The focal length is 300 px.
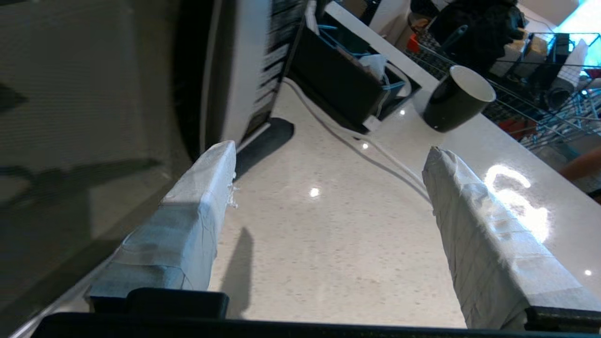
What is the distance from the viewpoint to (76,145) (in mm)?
148

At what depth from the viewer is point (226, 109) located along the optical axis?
0.217 metres

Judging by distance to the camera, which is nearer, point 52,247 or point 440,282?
point 52,247

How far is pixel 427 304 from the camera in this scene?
0.357 metres

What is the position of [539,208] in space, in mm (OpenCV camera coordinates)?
(444, 73, 552)

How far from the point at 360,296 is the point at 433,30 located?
1248 mm

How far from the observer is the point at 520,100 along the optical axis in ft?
3.647

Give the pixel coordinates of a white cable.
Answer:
(394,159)

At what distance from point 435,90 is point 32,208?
0.598 metres

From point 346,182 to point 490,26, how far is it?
3.524ft

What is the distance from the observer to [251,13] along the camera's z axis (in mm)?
174

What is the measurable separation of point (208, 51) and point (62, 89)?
3.26 inches

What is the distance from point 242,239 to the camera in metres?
0.330

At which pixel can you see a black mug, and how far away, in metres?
(458, 98), 0.527 metres

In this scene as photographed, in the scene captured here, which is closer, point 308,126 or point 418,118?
point 308,126

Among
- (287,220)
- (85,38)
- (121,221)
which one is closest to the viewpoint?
(85,38)

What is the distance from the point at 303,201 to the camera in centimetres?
38.6

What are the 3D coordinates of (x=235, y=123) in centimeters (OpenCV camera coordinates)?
(-5.2, -3.6, 24.1)

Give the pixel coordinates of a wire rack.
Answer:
(540, 61)

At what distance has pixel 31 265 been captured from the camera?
0.560ft
